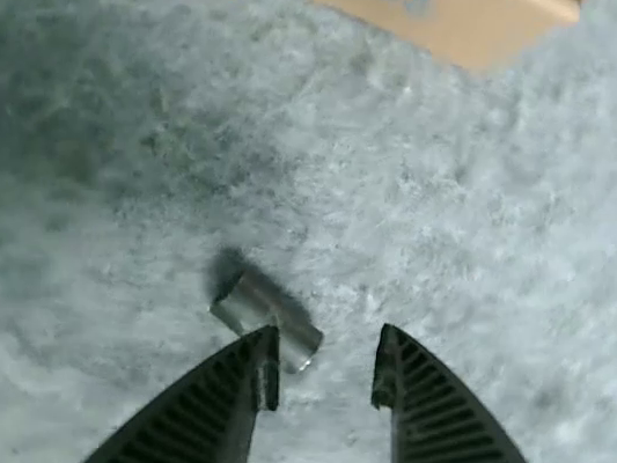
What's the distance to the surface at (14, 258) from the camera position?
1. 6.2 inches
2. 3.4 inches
1.
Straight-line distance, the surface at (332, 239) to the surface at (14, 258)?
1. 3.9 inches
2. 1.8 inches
1.
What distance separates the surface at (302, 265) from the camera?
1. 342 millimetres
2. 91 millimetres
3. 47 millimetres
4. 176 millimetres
4.
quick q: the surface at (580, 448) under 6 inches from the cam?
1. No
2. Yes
1.
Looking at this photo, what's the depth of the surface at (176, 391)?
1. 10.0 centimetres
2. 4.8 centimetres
1.
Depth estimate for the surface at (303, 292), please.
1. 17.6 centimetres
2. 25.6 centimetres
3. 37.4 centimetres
1.
